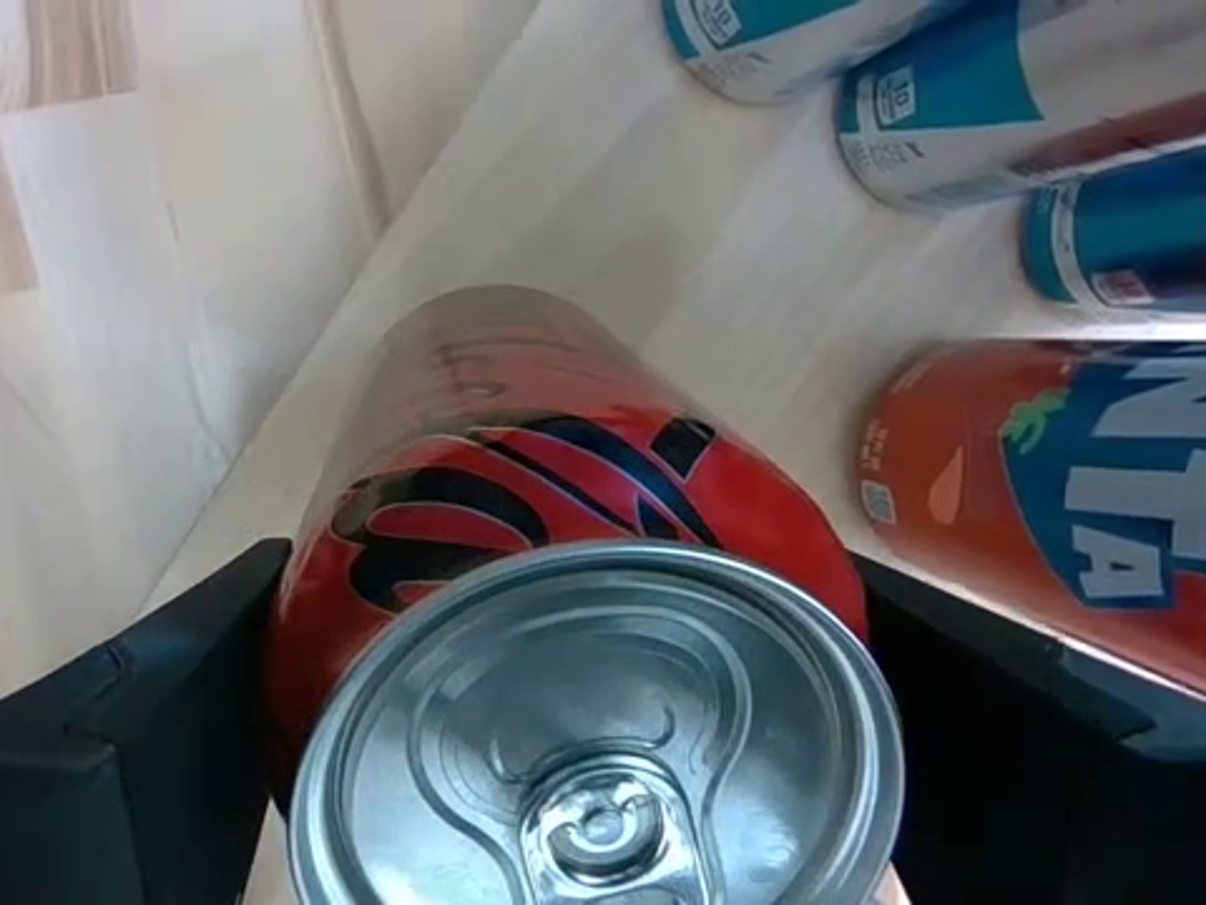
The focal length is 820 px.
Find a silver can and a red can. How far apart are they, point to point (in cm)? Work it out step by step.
Silver can: pixel (606, 737), depth ~ 7.2 cm
Red can: pixel (521, 443), depth ~ 7.6 cm
Offset in the image plane ~ 2.7 cm
Depth offset = 7.6 - 7.2 = 0.4 cm
Straight-line distance = sqrt(offset in the image plane**2 + depth offset**2) = sqrt(2.7**2 + 0.4**2) = 2.7 cm
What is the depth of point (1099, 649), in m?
0.155
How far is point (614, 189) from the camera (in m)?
0.209
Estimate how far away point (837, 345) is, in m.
0.222
